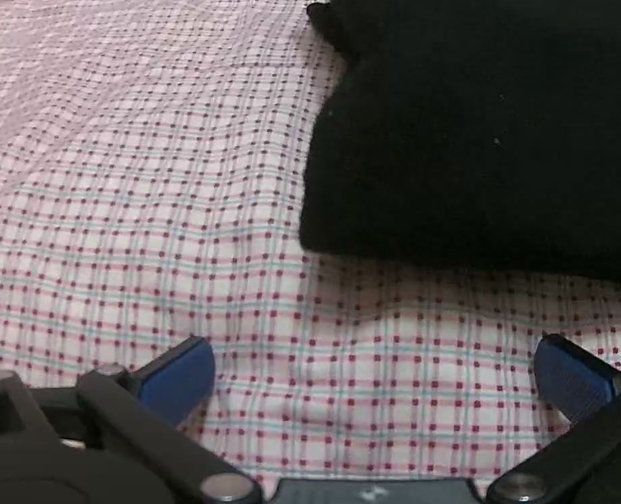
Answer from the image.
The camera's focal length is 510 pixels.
Query: The surface at (124, 280) or the surface at (467, 63): which one is nearer the camera?
Result: The surface at (467, 63).
Query: camera to the surface at (78, 205) distance pls
No need to be exact.
Result: About 0.16 m.
Query: Relative to the surface at (512, 193), how far back does the surface at (15, 190) sit? No need to be exact.
Result: About 0.05 m.
Query: I want to know how far the surface at (231, 390) is from the camera. No need to be exact.
Result: About 0.13 m.
Query: what is distance between the surface at (467, 63) and the surface at (124, 280)
No need to be exact.
Result: About 0.11 m.
Query: Report the depth value at the surface at (383, 214). No need to be exact.
Result: About 0.11 m.
